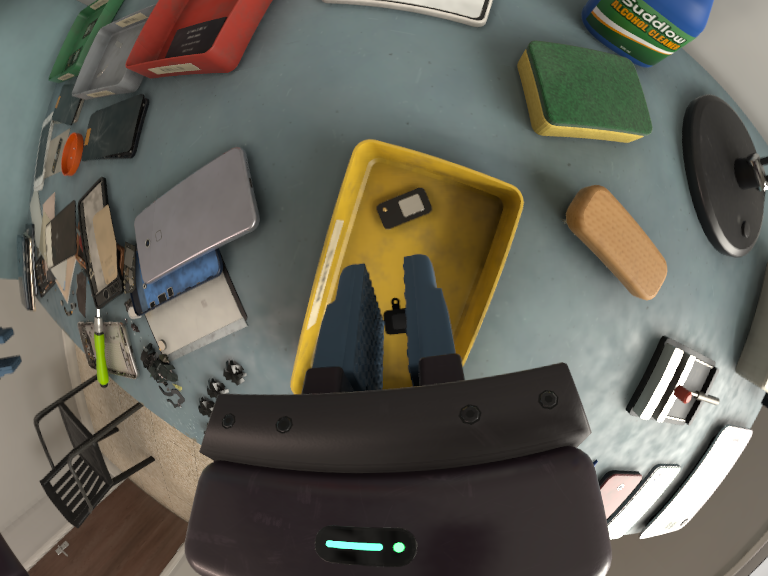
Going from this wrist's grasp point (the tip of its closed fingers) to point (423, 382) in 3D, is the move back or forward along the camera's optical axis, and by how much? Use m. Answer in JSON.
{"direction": "back", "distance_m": 0.059}

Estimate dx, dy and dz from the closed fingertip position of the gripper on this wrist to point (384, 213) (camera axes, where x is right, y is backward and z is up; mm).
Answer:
(-4, -58, 51)

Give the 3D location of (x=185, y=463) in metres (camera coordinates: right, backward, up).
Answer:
(-1.190, -1.289, -1.052)

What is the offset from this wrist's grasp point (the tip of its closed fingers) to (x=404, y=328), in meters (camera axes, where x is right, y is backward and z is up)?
(0.006, -0.010, -0.017)

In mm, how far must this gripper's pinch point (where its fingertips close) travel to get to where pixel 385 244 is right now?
74

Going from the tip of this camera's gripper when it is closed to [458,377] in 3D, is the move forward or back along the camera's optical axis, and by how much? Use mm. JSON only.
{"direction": "back", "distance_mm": 61}

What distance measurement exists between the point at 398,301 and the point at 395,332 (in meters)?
0.015

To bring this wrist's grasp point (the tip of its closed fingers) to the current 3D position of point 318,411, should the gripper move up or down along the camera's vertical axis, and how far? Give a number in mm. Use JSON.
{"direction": "down", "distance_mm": 27}

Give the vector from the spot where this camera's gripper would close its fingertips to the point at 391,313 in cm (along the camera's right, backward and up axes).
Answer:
(0.0, -1.1, -1.0)

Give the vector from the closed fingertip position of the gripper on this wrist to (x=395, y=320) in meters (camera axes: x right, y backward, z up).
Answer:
(0.002, -0.011, -0.013)

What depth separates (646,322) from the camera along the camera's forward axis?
0.185 metres

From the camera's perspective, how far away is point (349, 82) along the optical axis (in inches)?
7.15

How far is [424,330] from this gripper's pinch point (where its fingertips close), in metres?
0.047

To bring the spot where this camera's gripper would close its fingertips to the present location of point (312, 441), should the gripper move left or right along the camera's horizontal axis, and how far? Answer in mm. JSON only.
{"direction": "left", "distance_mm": 20}

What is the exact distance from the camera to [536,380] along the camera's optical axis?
0.194ft

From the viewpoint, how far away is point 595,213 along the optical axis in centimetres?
14.7

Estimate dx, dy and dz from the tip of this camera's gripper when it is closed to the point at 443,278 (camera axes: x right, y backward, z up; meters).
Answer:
(0.036, -0.066, 0.009)

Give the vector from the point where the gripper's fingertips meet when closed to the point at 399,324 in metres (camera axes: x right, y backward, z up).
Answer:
(0.004, -0.010, -0.015)
